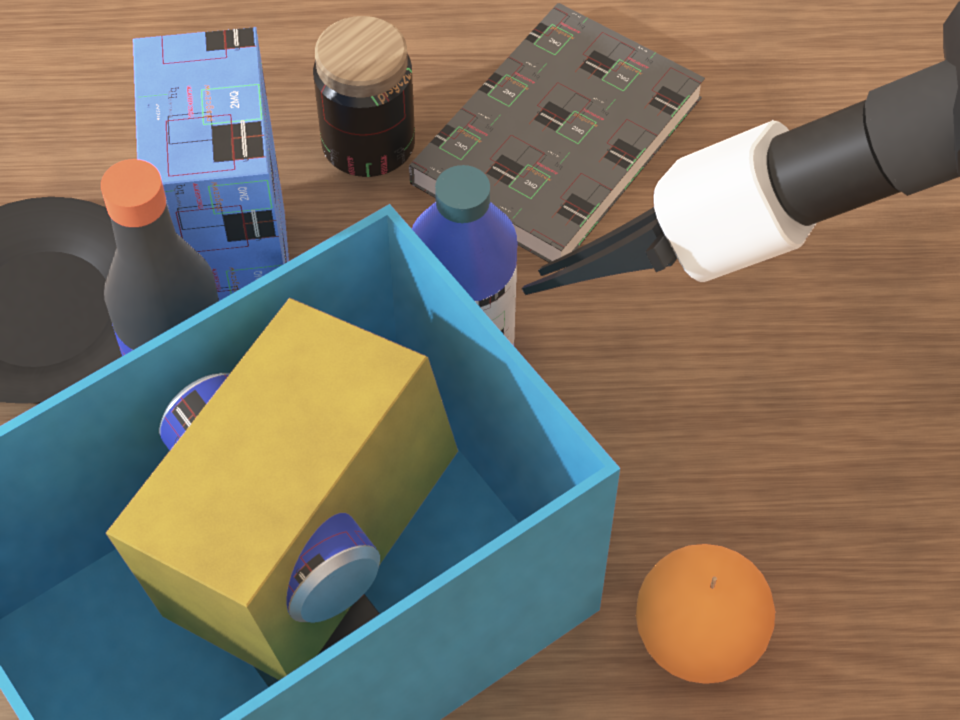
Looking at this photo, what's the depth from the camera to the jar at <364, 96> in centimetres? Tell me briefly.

Maybe 110.5 cm.

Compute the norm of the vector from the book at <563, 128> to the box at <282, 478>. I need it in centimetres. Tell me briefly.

Around 40.5 cm, point to point.

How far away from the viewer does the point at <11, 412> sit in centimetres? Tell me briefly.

Roughly 108.1 cm.

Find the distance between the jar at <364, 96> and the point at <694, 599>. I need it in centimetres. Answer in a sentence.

The distance is about 38.3 cm.

